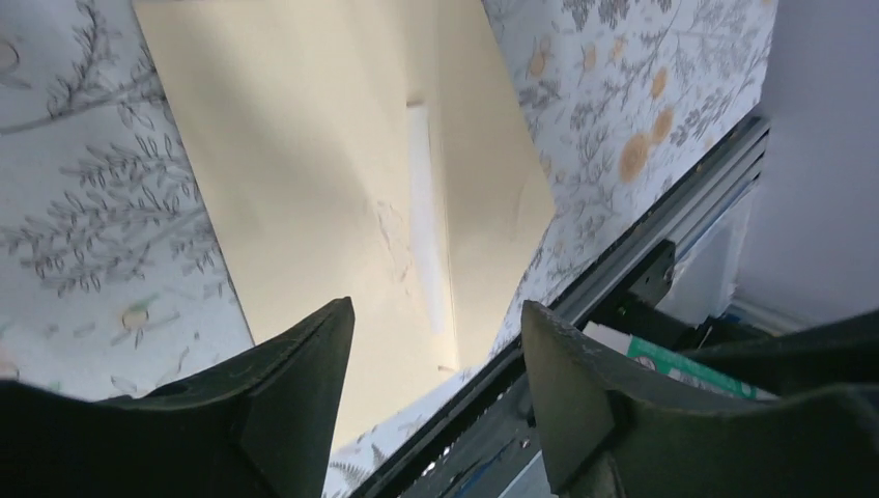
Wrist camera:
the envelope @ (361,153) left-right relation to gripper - left
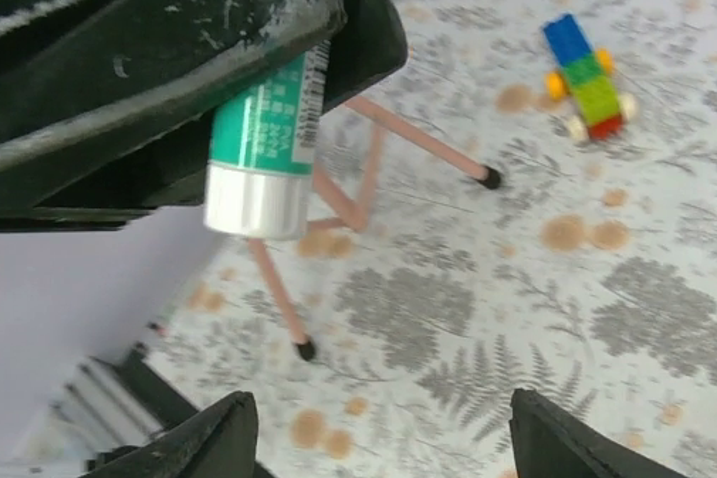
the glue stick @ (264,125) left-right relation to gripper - left
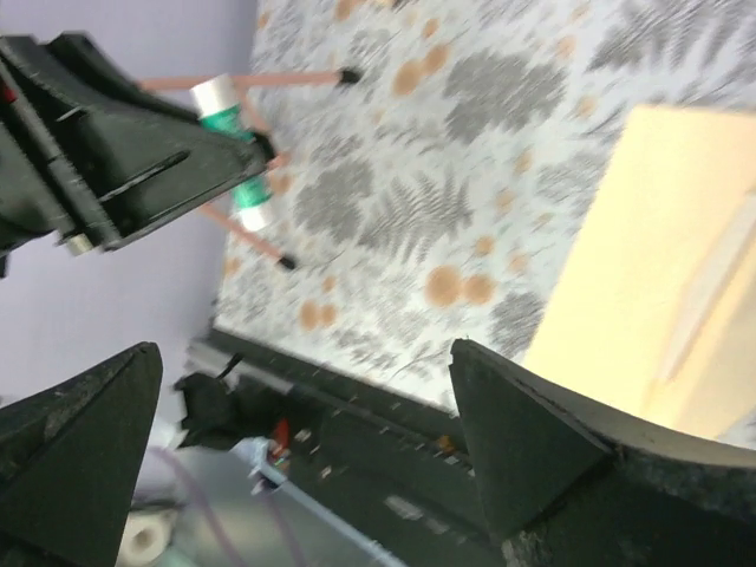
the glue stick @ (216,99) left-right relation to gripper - left
